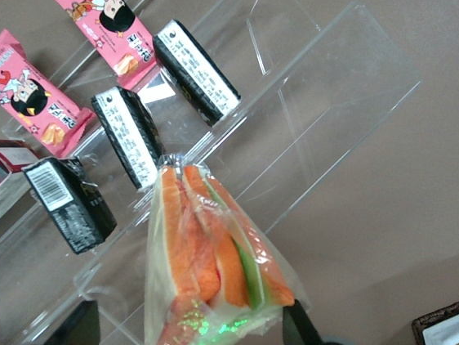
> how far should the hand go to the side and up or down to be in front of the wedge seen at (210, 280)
right: 0.8 centimetres, up: 1.9 centimetres
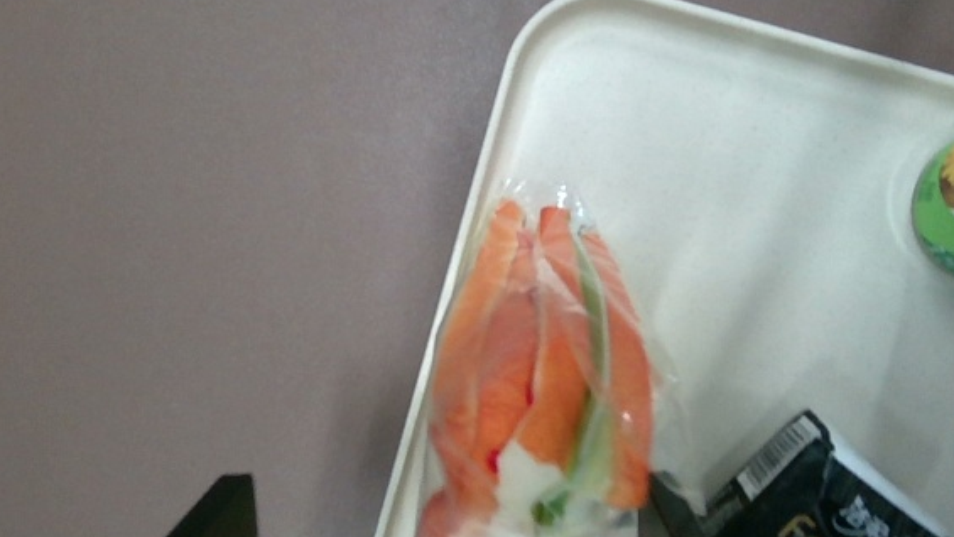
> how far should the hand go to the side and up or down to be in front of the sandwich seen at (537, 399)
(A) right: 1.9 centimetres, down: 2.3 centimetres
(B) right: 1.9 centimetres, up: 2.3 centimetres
B
